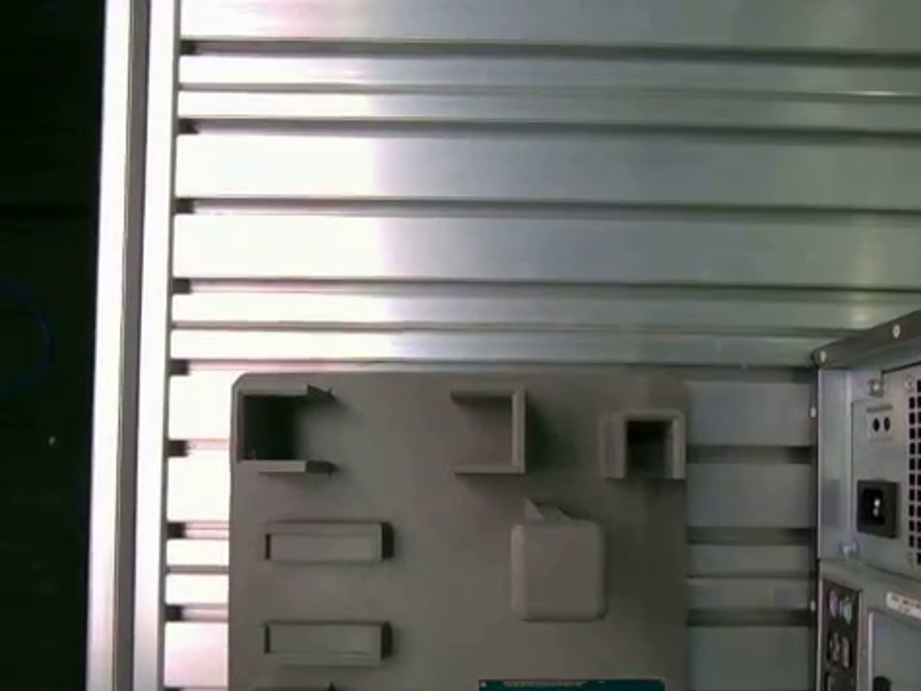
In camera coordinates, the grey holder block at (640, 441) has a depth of 36 cm.
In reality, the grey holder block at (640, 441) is 4 cm wide.
